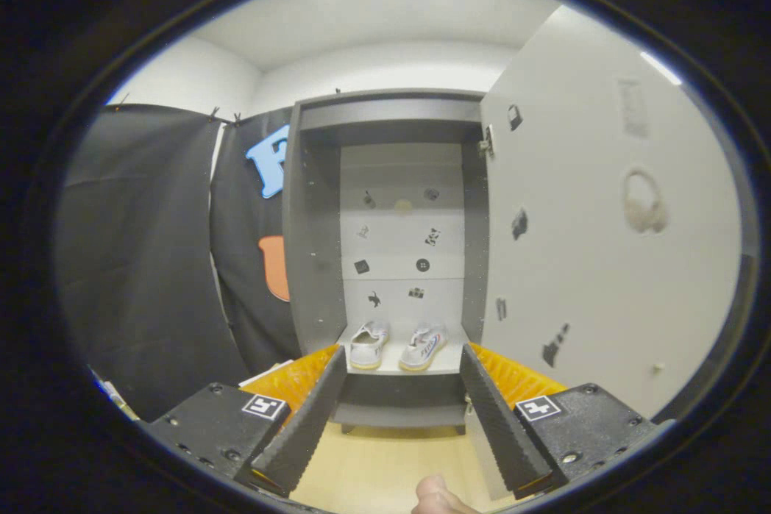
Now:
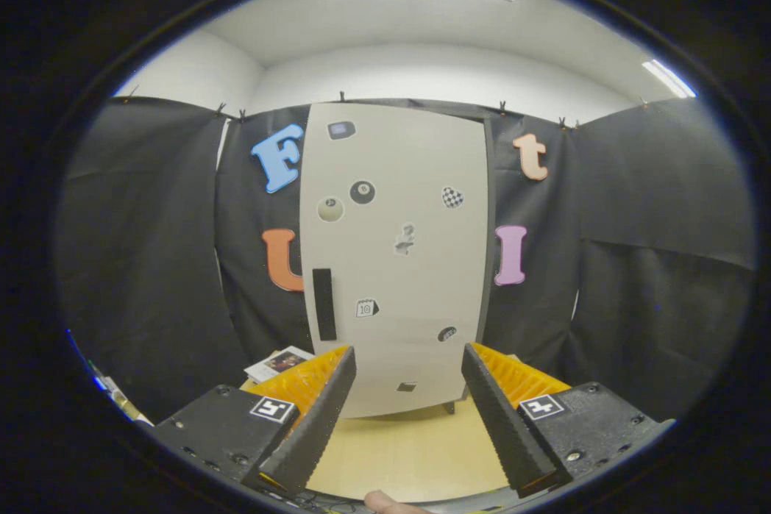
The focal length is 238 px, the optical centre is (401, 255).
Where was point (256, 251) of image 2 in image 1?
[253, 259]
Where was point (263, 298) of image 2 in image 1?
[262, 309]
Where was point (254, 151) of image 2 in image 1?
[249, 154]
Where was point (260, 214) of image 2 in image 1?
[256, 220]
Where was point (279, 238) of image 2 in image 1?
[275, 245]
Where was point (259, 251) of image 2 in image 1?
[256, 260]
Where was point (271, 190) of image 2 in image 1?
[266, 195]
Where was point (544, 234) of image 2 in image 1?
hidden
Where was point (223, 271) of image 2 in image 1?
[220, 280]
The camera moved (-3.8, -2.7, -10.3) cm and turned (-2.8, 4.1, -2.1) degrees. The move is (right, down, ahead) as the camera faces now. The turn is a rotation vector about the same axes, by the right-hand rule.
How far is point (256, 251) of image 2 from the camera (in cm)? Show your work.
Match in image 1: (253, 259)
Lens distortion: too large to triangulate
Estimated depth ≈ 90.8 cm
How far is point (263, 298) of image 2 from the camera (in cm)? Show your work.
Match in image 1: (262, 309)
Lens distortion: too large to triangulate
Estimated depth ≈ 92.1 cm
